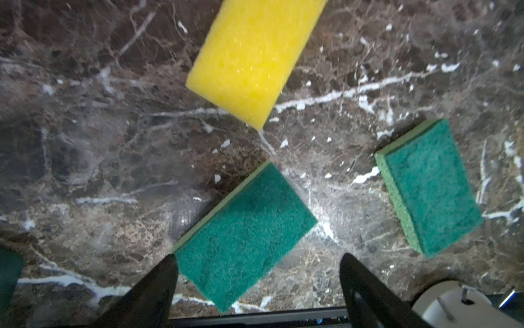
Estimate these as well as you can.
> Can you estimate how long the green rectangular sponge located at (x=419, y=162) is?
11.7 cm.
> Estimate how far from the lens the yellow sponge located at (x=259, y=32) is.
14.2 cm.
> Can you estimate how far the green rectangular sponge located at (x=419, y=162) is from the yellow sponge located at (x=259, y=32)?
18.1 cm.
> What distance separates the green rectangular sponge located at (x=419, y=162) from the camera?
17.3 cm.
